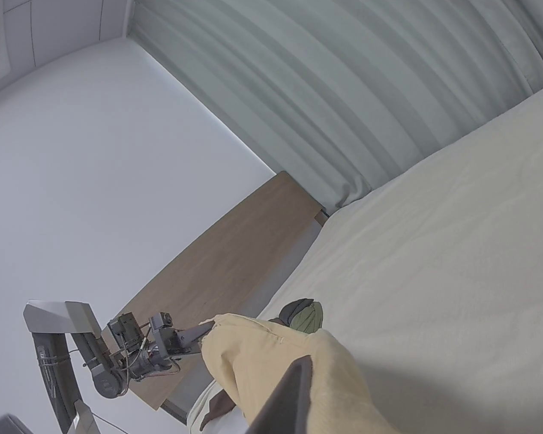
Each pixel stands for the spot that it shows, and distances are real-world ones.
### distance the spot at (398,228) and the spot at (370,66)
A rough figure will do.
80 centimetres

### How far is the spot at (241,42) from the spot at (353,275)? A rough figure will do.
141 centimetres

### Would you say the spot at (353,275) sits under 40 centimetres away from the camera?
no

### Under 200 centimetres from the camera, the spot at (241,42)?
yes

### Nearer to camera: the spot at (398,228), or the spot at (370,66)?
the spot at (398,228)

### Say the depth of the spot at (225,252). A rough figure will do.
115 centimetres

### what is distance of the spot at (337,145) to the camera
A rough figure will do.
123 centimetres

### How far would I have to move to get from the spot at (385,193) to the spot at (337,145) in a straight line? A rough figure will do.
42 centimetres

